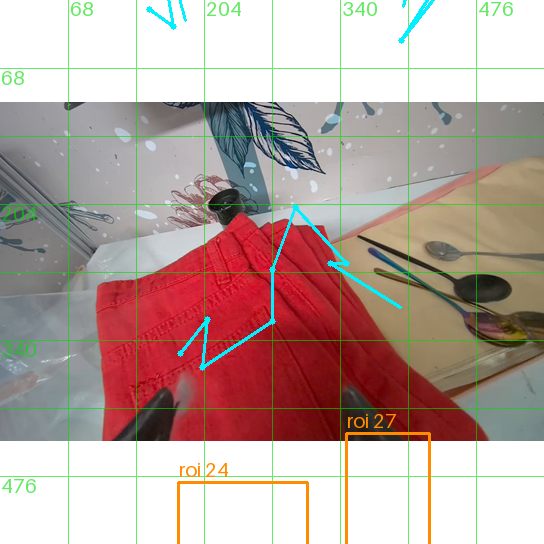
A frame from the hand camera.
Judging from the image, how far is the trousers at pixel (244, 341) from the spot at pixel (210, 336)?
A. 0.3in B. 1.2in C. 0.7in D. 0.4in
B. 1.2in

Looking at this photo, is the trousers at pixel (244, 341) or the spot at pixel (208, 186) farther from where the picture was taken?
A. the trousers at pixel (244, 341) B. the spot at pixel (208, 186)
B. the spot at pixel (208, 186)

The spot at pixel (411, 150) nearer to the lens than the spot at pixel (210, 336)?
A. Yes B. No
B. No

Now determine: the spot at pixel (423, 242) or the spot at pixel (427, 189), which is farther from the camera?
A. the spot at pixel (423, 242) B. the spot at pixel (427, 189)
B. the spot at pixel (427, 189)

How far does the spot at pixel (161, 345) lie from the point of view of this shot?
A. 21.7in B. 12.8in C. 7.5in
C. 7.5in

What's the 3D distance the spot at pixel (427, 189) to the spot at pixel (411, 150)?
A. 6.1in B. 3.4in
B. 3.4in

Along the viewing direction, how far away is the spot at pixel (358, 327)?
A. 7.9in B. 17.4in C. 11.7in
A. 7.9in

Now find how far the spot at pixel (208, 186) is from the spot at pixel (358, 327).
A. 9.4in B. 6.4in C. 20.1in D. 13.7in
C. 20.1in

